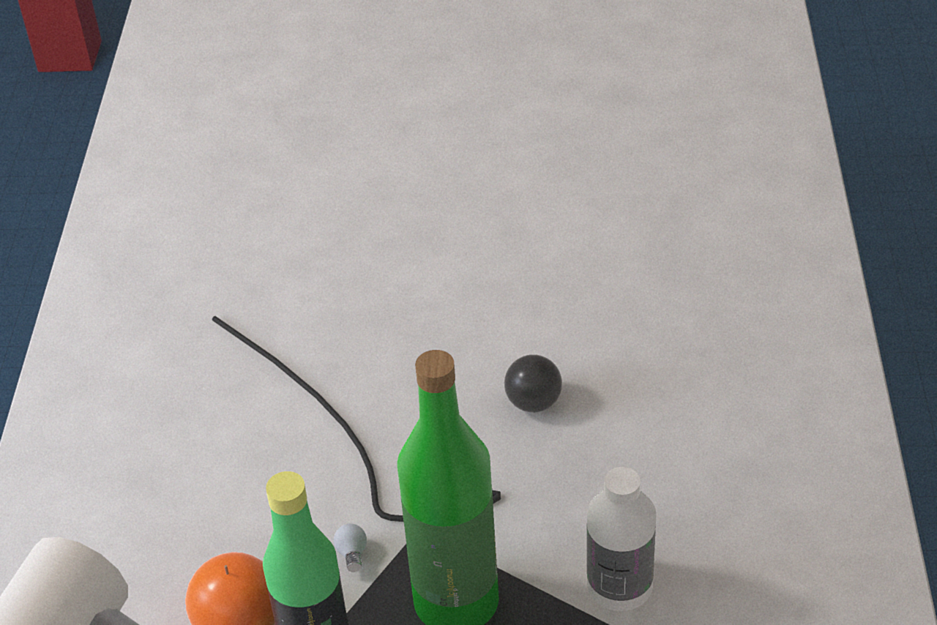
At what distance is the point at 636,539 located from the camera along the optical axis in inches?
55.31

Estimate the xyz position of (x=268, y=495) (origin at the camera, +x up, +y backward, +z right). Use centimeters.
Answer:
(-14.1, -128.7, -15.4)

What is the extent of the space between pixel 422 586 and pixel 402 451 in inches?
5.68

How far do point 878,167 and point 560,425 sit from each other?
157.4 centimetres

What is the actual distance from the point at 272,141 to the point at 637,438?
62.5cm

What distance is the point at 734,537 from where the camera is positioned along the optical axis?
1.52 meters

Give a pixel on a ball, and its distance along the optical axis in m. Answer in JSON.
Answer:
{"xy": [533, 383], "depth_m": 1.606}

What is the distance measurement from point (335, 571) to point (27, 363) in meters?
0.54

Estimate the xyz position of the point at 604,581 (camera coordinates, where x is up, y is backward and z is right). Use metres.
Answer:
(-0.233, -1.449, 0.118)

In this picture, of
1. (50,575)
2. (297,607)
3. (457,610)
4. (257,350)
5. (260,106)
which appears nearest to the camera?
(50,575)

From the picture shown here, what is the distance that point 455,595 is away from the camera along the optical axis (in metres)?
1.42

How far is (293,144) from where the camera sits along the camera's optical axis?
196.9 centimetres

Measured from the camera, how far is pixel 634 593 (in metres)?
1.46

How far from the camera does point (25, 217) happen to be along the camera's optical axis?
3033 mm

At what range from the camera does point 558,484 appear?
157.9cm

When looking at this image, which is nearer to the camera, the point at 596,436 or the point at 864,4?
the point at 596,436

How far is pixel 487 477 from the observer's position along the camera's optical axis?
4.433ft

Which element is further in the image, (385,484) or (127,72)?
(127,72)
